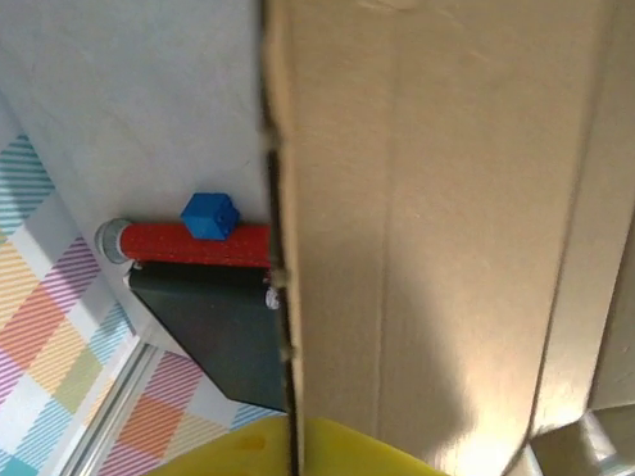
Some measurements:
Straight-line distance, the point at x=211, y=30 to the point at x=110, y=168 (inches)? approx 8.9 in
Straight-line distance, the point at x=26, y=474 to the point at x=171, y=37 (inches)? approx 25.7 in
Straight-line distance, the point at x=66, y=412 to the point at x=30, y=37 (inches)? approx 22.2 in
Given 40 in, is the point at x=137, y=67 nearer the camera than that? yes
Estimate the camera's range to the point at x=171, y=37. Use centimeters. It's 35.6 cm away.
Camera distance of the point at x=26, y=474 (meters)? Depth: 0.677 m.
